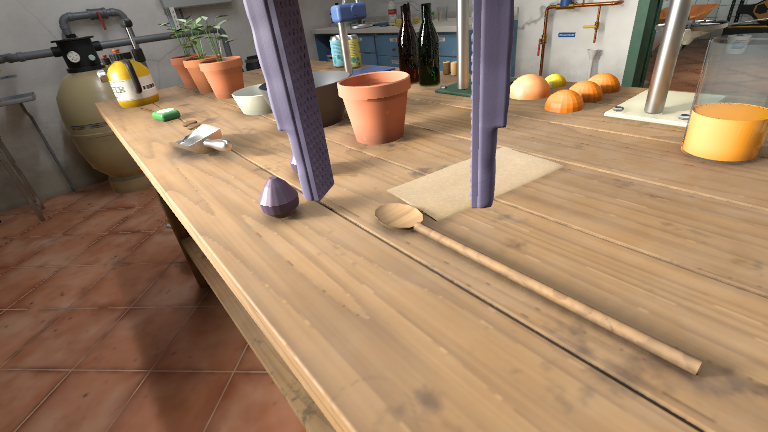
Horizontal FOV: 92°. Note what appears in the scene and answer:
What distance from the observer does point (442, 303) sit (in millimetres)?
320

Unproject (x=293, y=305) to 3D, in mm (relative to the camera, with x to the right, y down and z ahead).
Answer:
(-82, 81, 338)

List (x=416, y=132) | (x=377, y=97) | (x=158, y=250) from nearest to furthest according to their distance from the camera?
(x=377, y=97) → (x=416, y=132) → (x=158, y=250)

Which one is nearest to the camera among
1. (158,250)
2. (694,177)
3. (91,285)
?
(694,177)

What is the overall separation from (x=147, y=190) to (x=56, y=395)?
1914 millimetres

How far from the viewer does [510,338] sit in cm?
28.2

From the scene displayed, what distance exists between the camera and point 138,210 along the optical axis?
8.646ft

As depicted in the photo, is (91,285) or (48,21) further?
(48,21)

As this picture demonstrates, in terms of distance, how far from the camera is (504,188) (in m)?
0.482

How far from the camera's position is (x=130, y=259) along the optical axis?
2.091 m

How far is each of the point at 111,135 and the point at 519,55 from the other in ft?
10.060

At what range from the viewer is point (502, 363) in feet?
0.866

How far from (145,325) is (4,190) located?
7.571 ft

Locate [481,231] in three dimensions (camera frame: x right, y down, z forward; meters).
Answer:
(0.106, 0.017, 0.407)

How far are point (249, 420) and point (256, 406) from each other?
4.7 cm

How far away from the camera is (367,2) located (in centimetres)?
397.9

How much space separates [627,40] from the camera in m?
2.338

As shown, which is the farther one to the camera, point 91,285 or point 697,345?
point 91,285

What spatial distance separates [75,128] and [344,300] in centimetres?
316.5

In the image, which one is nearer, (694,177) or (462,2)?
(694,177)

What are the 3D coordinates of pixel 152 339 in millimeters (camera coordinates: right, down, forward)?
(-951, 507, 1542)

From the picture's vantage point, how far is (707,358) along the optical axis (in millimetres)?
250

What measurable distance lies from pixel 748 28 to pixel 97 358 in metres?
7.655
